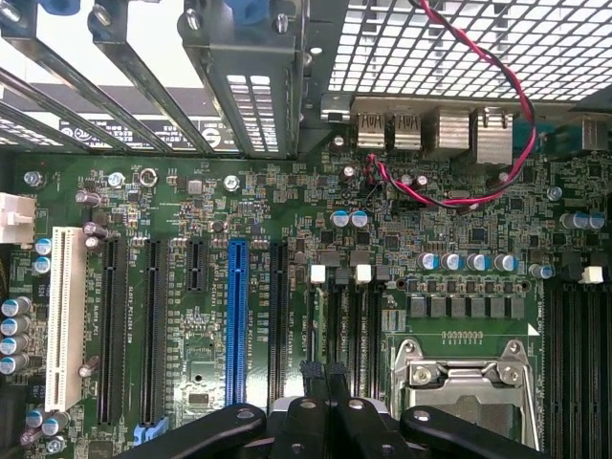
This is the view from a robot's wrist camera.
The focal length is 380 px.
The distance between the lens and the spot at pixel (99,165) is 0.193 m.
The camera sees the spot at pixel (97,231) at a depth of 0.182 m.
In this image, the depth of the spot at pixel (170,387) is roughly 0.190 m.
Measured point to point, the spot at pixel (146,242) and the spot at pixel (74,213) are 0.044 m apart.
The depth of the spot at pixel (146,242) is 0.184 m.
